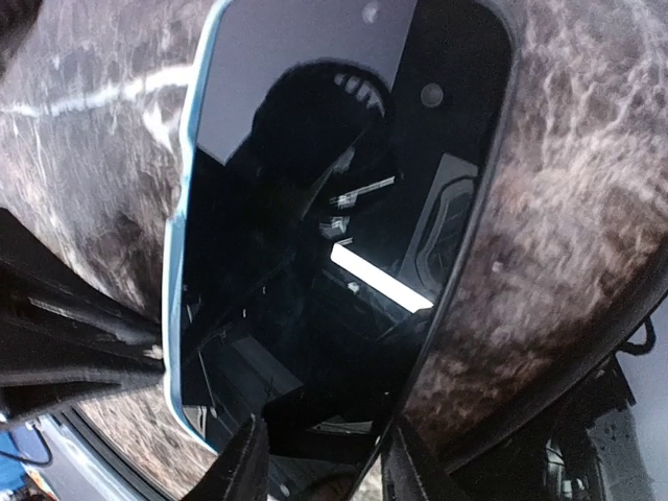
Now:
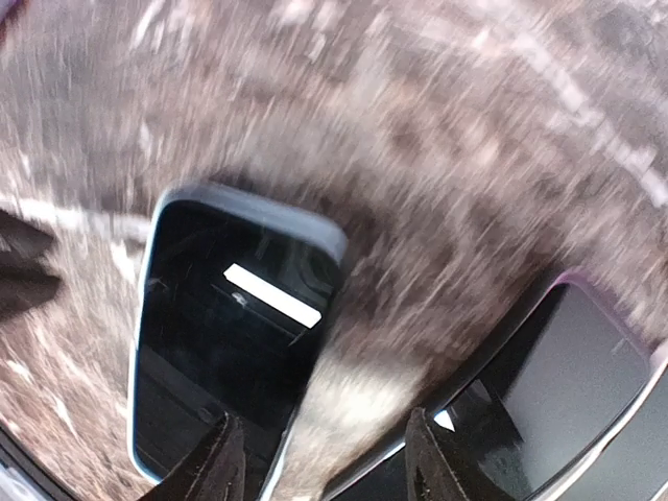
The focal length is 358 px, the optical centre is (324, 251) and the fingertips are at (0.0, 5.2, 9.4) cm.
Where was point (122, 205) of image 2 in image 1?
[156, 61]
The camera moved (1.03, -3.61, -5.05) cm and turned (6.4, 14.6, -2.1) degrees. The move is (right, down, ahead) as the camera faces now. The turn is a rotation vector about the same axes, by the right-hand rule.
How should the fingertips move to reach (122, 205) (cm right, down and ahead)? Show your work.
In image 1: (156, 61)
Lens distortion: too large to triangulate
Depth ≈ 14.0 cm
Right of the camera ≈ -8.9 cm
Down from the camera ≈ -2.0 cm
Offset = (right, down, depth) - fingertips = (-8.9, -2.0, 14.0) - (0.0, 5.2, 9.4) = (-8.9, -7.2, 4.6) cm
Would closing now pinch that exact spot? no
